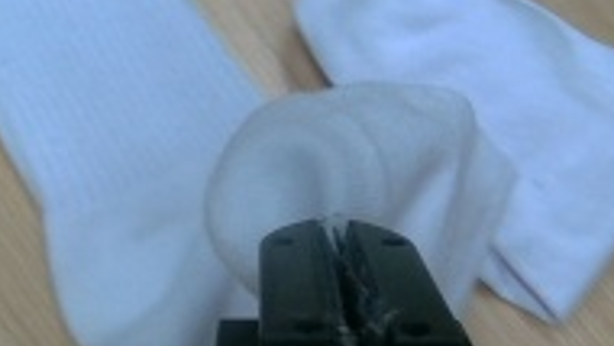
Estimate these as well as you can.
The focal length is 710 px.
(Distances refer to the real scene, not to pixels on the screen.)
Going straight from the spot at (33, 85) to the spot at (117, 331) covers 7.7 centimeters.
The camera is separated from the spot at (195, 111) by 20.6 centimeters.
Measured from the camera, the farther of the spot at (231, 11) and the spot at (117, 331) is the spot at (231, 11).
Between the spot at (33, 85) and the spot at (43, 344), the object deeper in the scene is the spot at (33, 85).
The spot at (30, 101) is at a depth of 19.7 centimeters.
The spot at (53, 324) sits 17.1 centimeters from the camera.
